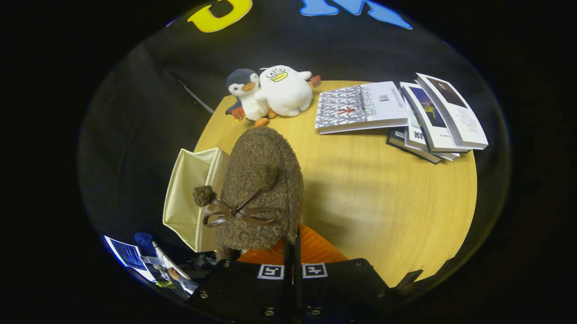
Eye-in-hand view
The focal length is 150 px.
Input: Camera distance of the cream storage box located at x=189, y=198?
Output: 372 mm
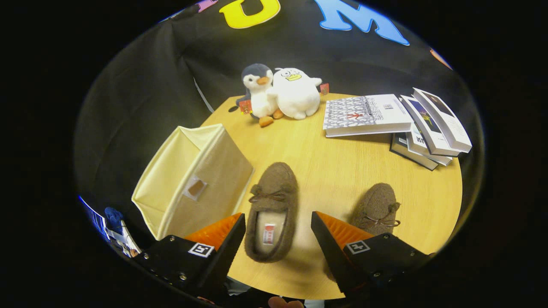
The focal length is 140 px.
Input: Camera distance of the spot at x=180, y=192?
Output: 162 mm
